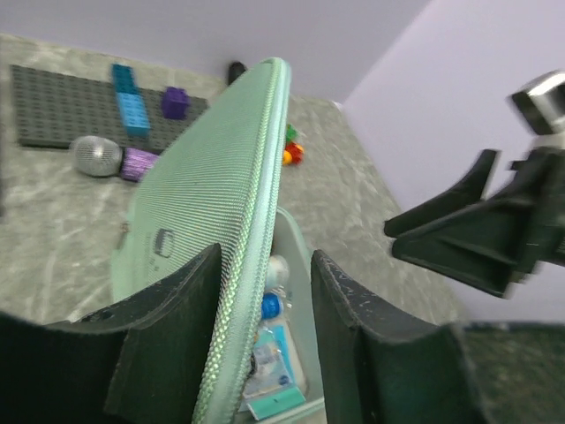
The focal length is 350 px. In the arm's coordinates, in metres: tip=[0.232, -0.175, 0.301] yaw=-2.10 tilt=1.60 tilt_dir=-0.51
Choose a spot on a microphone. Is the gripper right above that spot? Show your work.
Microphone: at (97, 156)
Spot straight below the gripper: (117, 396)
Gap right in the image ≈ -0.112 m
Gap up in the image ≈ 0.241 m
Image right, in the arm's axes = (cos(yaw), sin(yaw)) = (cos(-2.10), sin(-2.10)) = (-0.505, -0.863)
Image up, in the arm's axes = (-sin(yaw), cos(yaw)) = (0.863, -0.505)
Move = gap right · image right + gap up · image up = -0.112 · (-0.505, -0.863) + 0.241 · (0.863, -0.505) = (0.265, -0.025) m
New position = tip + move = (0.232, -0.175) + (0.265, -0.025) = (0.497, -0.200) m
Length of the move = √(0.265² + (-0.025)²) = 0.266 m
Lined up (within 0.02 m)? 0.266 ≥ 0.02, so no
